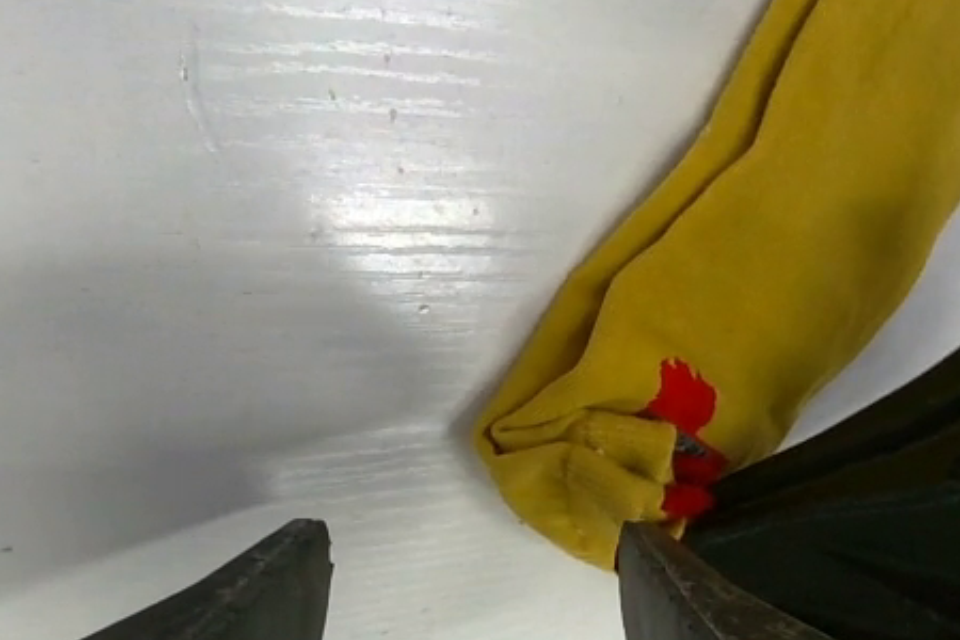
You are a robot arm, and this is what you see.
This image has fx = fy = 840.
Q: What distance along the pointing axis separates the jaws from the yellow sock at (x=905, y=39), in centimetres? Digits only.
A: 9.4
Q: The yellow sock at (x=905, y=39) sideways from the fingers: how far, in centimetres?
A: 9.1 to the right
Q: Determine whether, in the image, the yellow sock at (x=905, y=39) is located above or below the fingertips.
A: above
